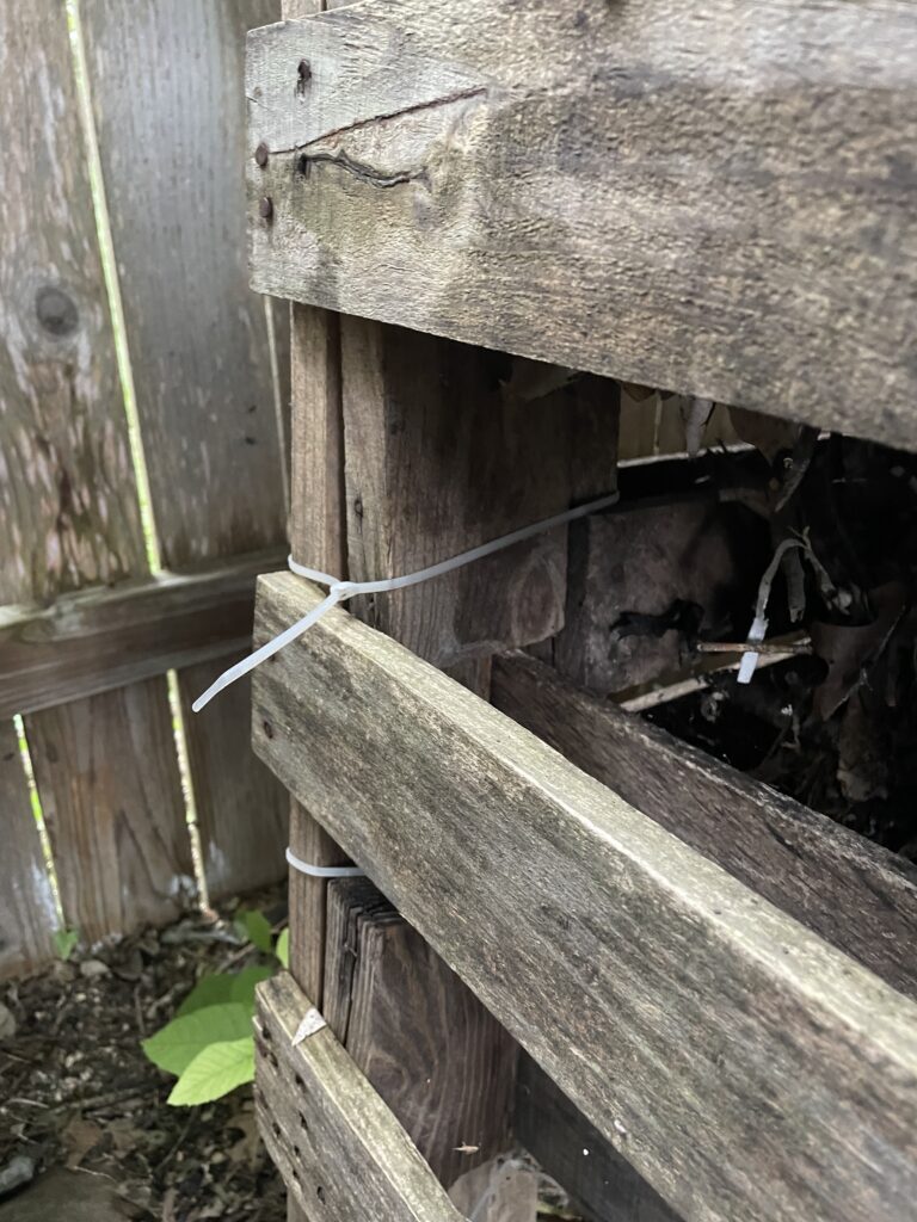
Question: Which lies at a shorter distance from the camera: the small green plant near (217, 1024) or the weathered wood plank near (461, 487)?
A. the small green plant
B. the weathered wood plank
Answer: B.

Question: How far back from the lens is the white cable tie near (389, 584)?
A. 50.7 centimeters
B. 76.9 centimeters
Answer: B.

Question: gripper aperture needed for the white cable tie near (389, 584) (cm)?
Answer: 0.4 centimeters

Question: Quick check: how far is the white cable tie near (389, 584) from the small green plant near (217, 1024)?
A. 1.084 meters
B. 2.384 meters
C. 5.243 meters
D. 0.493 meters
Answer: D.

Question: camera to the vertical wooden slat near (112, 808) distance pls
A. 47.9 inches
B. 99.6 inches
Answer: A.

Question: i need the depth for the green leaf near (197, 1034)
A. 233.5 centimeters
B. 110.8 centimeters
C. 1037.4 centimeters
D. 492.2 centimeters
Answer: B.

